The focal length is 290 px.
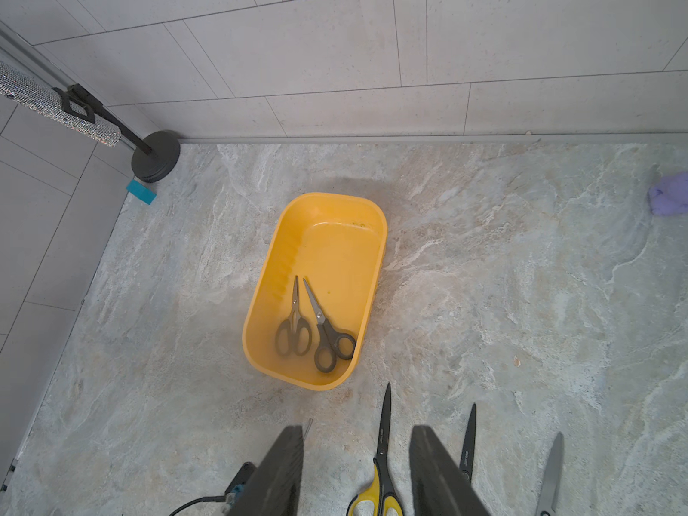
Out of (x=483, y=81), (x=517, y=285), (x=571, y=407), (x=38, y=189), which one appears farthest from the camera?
(x=38, y=189)

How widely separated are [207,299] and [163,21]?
40.8cm

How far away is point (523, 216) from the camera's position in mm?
406

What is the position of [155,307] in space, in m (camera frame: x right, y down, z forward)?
(-0.353, 0.088, 0.555)

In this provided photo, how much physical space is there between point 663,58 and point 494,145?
0.19 meters

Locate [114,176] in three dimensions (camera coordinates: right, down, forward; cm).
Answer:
(-55.1, -18.2, 73.0)

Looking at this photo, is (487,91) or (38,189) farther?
(38,189)

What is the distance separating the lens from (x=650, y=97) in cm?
36.9

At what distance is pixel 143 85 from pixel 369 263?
552 millimetres

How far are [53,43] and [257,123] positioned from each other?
36.2 cm

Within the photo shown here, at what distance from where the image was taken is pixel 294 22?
1.352 feet

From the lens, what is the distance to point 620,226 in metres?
0.36

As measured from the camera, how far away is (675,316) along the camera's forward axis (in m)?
0.32

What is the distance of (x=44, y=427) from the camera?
0.54 metres

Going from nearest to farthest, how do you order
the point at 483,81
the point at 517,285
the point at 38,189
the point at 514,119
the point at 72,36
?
the point at 517,285 < the point at 483,81 < the point at 514,119 < the point at 72,36 < the point at 38,189

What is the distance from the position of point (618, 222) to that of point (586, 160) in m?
0.10

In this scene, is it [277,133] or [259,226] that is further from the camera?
[277,133]

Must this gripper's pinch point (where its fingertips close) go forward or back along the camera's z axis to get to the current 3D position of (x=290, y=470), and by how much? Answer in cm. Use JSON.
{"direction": "back", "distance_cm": 1.9}

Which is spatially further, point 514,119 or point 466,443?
point 514,119

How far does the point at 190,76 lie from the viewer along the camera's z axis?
21.37 inches

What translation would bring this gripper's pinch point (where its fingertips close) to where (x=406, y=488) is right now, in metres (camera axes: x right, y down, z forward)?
(0.074, 0.211, 0.249)

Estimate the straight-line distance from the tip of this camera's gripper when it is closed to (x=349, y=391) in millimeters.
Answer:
330

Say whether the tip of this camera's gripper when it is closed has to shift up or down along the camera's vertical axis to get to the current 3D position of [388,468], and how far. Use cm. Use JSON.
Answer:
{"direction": "down", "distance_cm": 19.3}

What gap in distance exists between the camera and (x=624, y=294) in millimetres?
340

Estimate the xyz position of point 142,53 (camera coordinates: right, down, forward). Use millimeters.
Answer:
(-342, -325, 524)

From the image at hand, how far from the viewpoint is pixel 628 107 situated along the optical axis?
1.271 ft

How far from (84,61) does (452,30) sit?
65.7 centimetres
